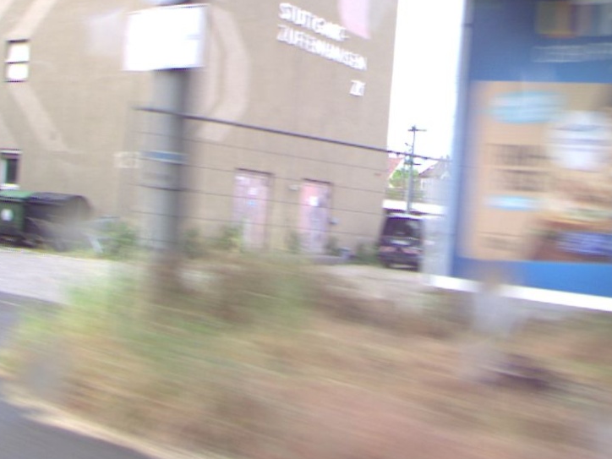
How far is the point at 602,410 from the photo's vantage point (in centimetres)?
505

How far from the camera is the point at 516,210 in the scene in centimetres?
718

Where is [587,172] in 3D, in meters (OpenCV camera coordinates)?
(2.31, -0.46, 6.77)

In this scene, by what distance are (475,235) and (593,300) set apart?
1209 mm

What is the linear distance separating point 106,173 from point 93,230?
4.86ft

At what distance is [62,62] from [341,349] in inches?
752

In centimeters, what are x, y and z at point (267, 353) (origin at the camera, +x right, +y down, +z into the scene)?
(-24, 75, 526)

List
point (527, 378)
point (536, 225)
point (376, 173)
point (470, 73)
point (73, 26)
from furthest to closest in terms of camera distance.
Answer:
point (376, 173) → point (73, 26) → point (470, 73) → point (536, 225) → point (527, 378)

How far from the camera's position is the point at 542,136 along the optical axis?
23.1ft

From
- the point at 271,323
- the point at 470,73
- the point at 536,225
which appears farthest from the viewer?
the point at 470,73

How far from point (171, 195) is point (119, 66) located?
1595 centimetres

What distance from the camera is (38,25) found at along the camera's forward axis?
23.7 metres

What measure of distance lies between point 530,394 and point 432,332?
8.64 ft

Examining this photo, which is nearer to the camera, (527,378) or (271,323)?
(527,378)

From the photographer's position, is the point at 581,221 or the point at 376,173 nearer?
the point at 581,221

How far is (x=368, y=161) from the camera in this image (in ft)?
97.1

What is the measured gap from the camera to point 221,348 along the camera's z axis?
5.68 meters

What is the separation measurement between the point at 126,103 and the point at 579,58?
16253 mm

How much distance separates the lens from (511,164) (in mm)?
7221

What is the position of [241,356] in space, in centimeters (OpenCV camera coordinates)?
(-43, 83, 567)

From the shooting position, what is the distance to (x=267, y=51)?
2457 cm

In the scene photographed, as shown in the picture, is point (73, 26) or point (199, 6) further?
point (73, 26)

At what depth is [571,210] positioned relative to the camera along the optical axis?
22.4 feet
